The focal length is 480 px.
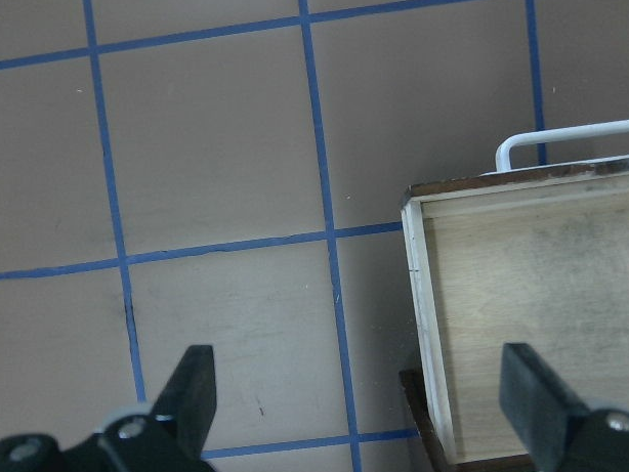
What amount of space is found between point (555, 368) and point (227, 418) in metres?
0.356

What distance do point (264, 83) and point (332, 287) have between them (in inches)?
9.44

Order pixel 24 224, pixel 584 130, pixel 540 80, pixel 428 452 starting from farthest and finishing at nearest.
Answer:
pixel 24 224
pixel 540 80
pixel 584 130
pixel 428 452

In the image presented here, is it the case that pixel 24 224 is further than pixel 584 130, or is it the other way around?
pixel 24 224

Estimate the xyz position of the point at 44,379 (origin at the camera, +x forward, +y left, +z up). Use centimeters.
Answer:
(56.8, 31.7, -16.8)

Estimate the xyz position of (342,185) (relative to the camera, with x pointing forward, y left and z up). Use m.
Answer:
(0.534, -0.031, 0.056)

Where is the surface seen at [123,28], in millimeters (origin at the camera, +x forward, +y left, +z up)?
(536, 213, 232)

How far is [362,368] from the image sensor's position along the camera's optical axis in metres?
0.546

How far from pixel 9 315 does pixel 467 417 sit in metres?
0.516

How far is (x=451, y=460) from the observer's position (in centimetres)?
35.6

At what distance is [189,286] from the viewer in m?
0.551

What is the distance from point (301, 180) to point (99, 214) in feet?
0.769

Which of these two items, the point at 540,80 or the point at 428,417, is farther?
the point at 540,80

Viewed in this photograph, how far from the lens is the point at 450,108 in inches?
20.53

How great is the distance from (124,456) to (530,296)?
39.6 centimetres

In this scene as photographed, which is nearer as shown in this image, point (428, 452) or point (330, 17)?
point (428, 452)

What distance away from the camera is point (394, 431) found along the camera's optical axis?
548 mm

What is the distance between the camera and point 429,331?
1.228 ft

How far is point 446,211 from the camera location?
0.410 m

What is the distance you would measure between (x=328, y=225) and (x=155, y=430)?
0.444 m

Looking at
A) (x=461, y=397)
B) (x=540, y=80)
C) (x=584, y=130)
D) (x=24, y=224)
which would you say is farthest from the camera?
(x=24, y=224)

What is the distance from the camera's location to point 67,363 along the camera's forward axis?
56.5cm

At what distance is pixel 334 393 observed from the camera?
0.549m
